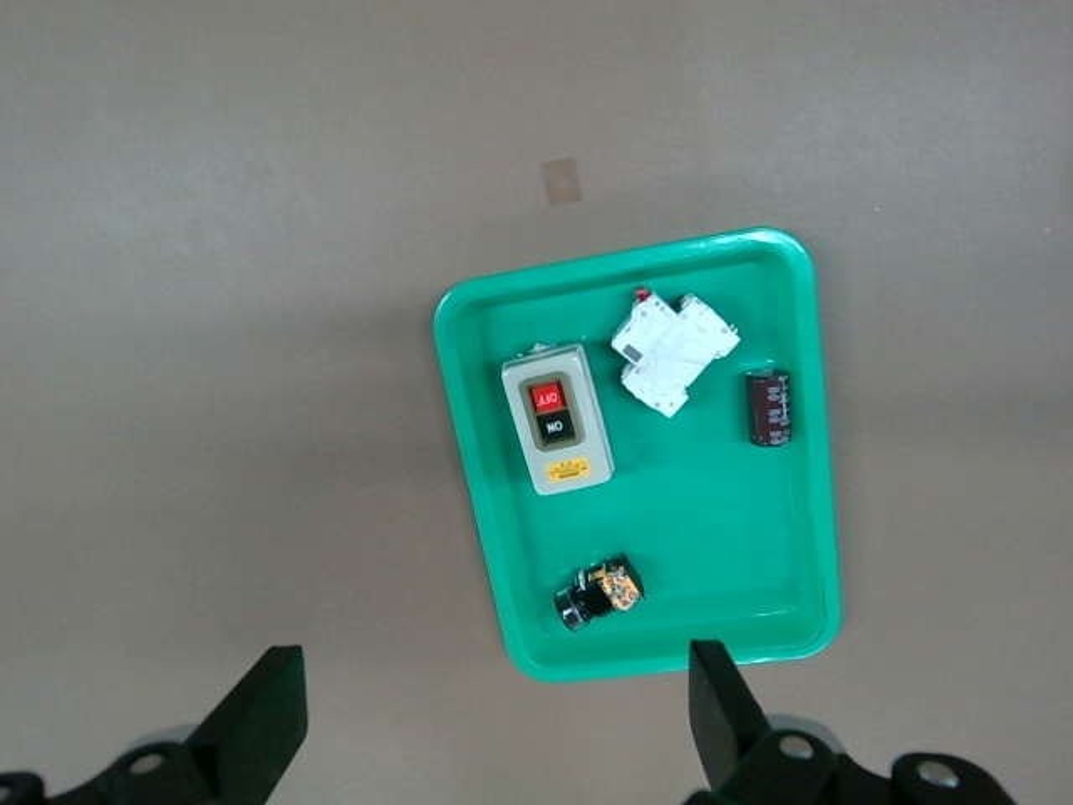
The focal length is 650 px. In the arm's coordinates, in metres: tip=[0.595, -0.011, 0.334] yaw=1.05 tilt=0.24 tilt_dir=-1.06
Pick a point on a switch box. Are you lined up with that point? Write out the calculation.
Switch box: at (549, 386)
Where the gripper would land: (577, 379)
Gap right in the image ≈ -0.019 m
Gap up in the image ≈ -0.004 m
Image right, in the arm's axes = (cos(yaw), sin(yaw)) = (cos(1.05), sin(1.05)) = (0.498, 0.867)
Image up, in the arm's axes = (-sin(yaw), cos(yaw)) = (-0.867, 0.498)
Move = gap right · image right + gap up · image up = -0.019 · (0.498, 0.867) + (-0.004) · (-0.867, 0.498) = (-0.006, -0.018) m
Goal = tip + move = (0.595, -0.011) + (-0.006, -0.018) = (0.589, -0.029) m
Length of the move = √((-0.006)² + (-0.018)²) = 0.019 m
Lined up (within 0.02 m)? 0.019 < 0.02, so yes
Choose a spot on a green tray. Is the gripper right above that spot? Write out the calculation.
Green tray: at (725, 520)
Where the gripper would land: (577, 379)
Gap right in the image ≈ 0.111 m
Gap up in the image ≈ -0.123 m
Image right, in the arm's axes = (cos(yaw), sin(yaw)) = (cos(1.05), sin(1.05)) = (0.498, 0.867)
Image up, in the arm's axes = (-sin(yaw), cos(yaw)) = (-0.867, 0.498)
Move = gap right · image right + gap up · image up = 0.111 · (0.498, 0.867) + (-0.123) · (-0.867, 0.498) = (0.162, 0.035) m
Goal = tip + move = (0.595, -0.011) + (0.162, 0.035) = (0.757, 0.024) m
Length of the move = √(0.162² + 0.035²) = 0.166 m
Lined up (within 0.02 m)? 0.166 ≥ 0.02, so no
